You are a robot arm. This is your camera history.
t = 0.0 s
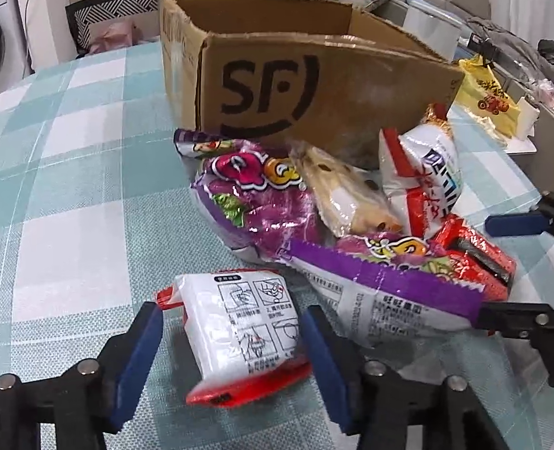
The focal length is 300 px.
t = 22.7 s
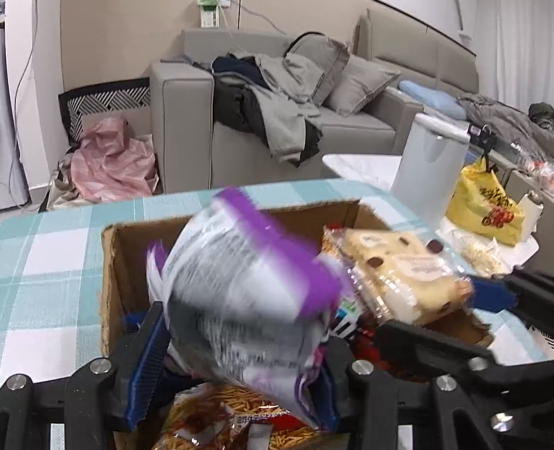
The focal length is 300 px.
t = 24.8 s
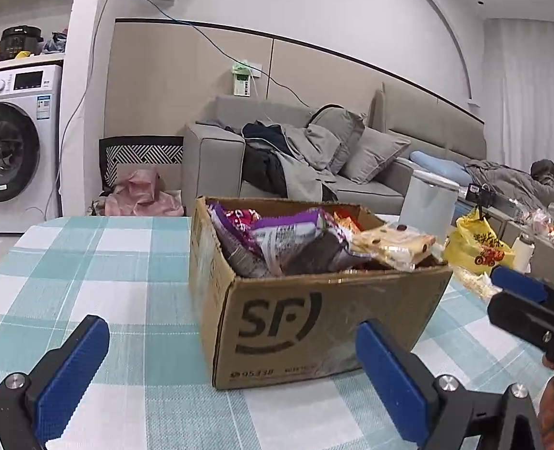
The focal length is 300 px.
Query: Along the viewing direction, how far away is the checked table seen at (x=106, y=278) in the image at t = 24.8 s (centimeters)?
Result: ~36.3cm
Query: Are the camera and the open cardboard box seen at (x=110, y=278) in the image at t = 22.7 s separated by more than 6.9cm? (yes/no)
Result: yes
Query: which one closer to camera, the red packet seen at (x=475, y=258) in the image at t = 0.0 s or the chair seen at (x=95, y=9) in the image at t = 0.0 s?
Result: the red packet
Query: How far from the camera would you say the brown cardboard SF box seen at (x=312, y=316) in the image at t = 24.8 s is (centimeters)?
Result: ~22.8cm
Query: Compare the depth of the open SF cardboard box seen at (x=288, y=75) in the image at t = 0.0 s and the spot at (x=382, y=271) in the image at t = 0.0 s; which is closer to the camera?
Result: the spot at (x=382, y=271) in the image at t = 0.0 s
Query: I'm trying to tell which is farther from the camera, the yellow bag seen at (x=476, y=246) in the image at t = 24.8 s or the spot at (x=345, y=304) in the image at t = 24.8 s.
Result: the yellow bag seen at (x=476, y=246) in the image at t = 24.8 s
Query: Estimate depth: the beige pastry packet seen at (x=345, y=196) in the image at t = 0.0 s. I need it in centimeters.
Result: ~17.9cm
